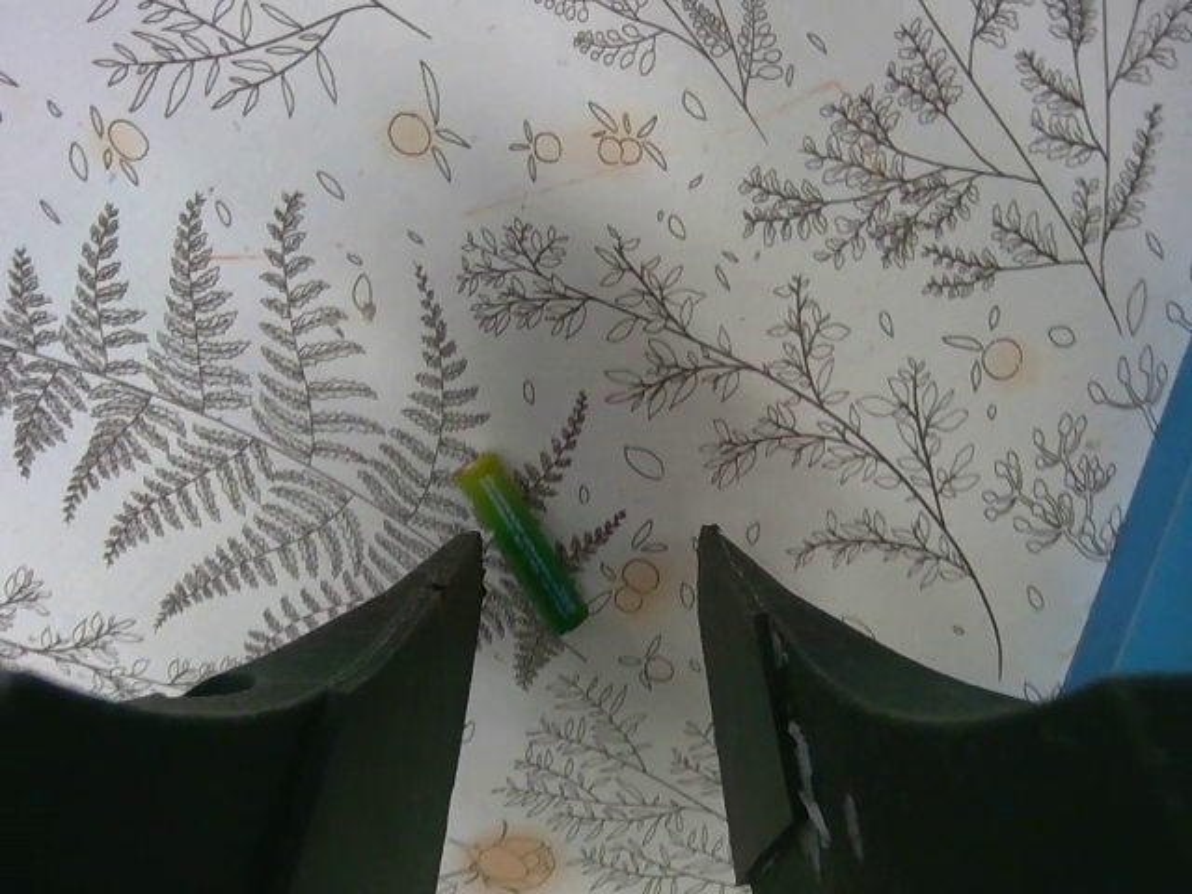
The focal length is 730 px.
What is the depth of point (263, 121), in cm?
14.4
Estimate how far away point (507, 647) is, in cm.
17.1
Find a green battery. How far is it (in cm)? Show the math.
Pixel: (487, 483)
Endpoints: (473, 462), (575, 628)
Span in pixels = sqrt((575 - 473)^2 + (628 - 462)^2) = 195 px
Actual span ≈ 4.3 cm
Depth = focal length * actual span / span in pixels = 730 * 4.3 / 195 = 16.1 cm
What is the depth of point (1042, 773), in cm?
4.0
